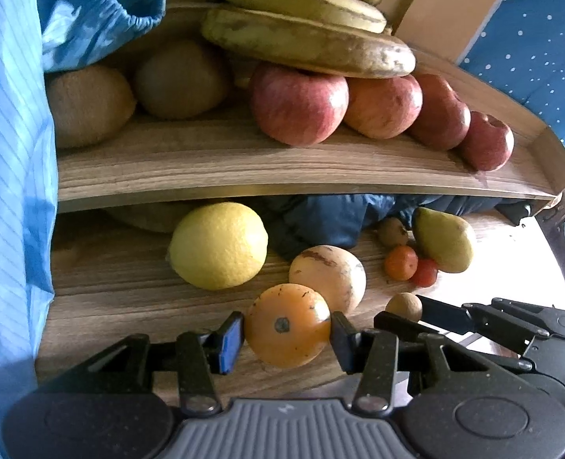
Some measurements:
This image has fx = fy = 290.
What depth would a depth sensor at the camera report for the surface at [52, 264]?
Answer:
7 in.
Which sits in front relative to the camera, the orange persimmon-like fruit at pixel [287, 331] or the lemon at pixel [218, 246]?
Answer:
The orange persimmon-like fruit.
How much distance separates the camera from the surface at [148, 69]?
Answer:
6 in.
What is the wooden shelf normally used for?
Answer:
Storing or displaying items
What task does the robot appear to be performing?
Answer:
Grasping a round orange fruit
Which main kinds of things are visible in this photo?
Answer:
Fruit, wooden shelves, blue fabric, black grippers
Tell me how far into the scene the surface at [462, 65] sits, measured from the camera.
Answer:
10 in.
